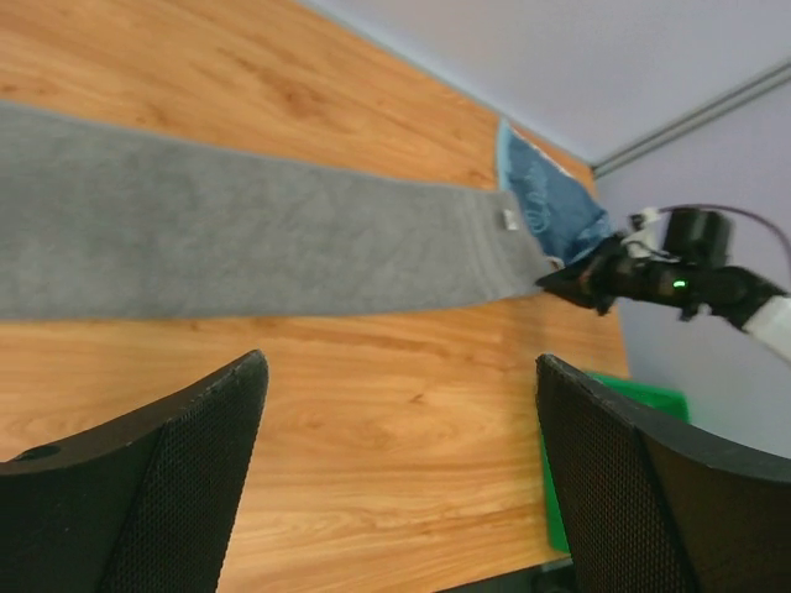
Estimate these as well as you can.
**Question:** By how much should the gripper move forward to bring its tips level with the grey towel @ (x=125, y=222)?
**Answer:** Around 23.4 cm to go.

**Question:** For alignment with the grey towel, what lateral step should the arm take?
**Answer:** Close to 23.9 cm to the left.

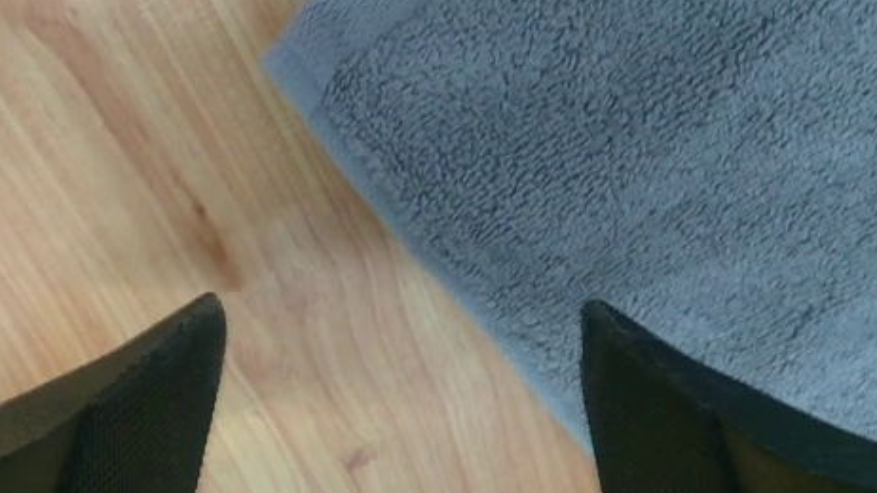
**Question:** By how much should the gripper move forward to bring its tips level with the grey fleece towel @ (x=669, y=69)?
**Answer:** Around 2.9 cm to go.

**Question:** For alignment with the grey fleece towel, what lateral step should the arm take?
**Answer:** Close to 5.0 cm to the right.

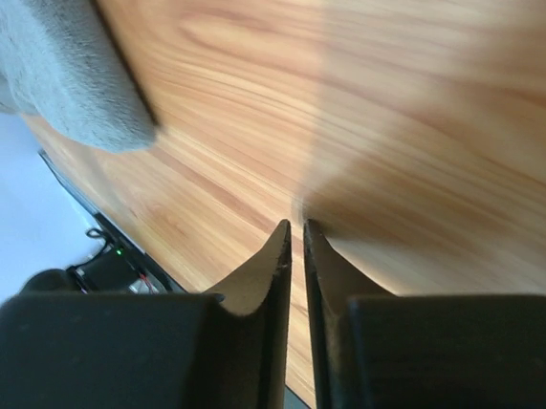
**Question:** By how much should the gripper move forward to bring its tips level with the grey terry-cloth towel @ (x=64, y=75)?
**Answer:** Around 7.1 cm to go.

**Question:** For alignment with the grey terry-cloth towel, what lateral step should the arm take?
**Answer:** Close to 11.4 cm to the left.

